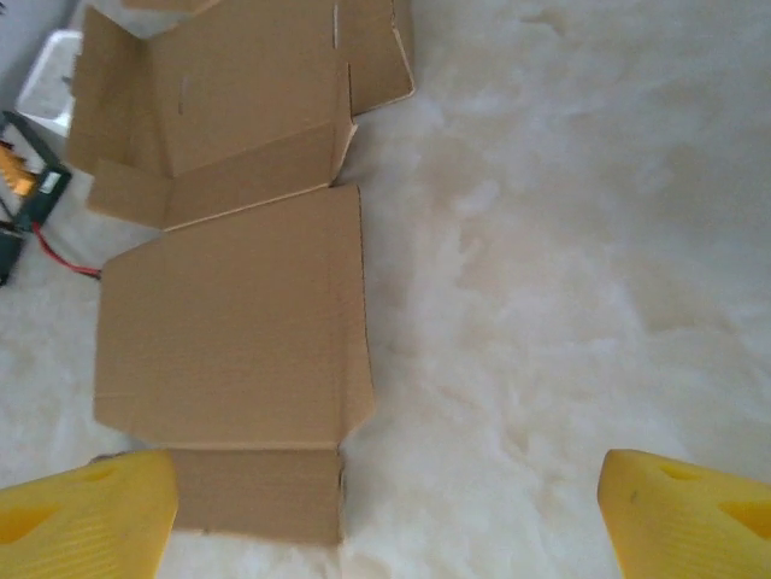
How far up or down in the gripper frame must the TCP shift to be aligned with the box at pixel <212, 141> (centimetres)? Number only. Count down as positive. -2.2
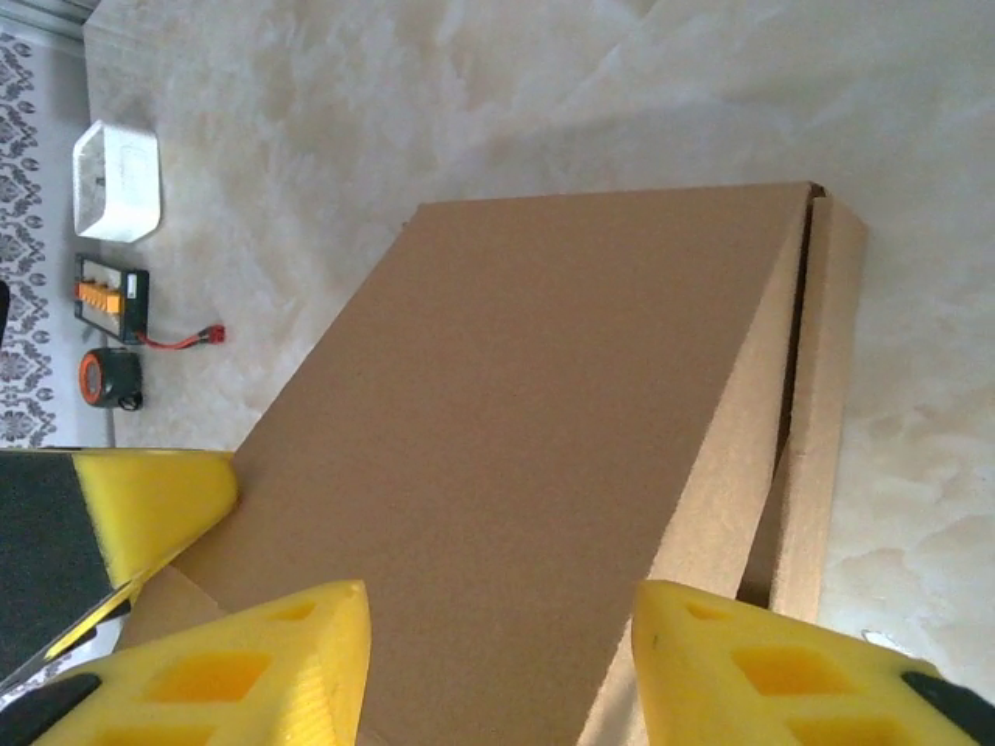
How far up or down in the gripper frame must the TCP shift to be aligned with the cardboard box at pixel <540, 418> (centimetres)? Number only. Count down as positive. -0.1
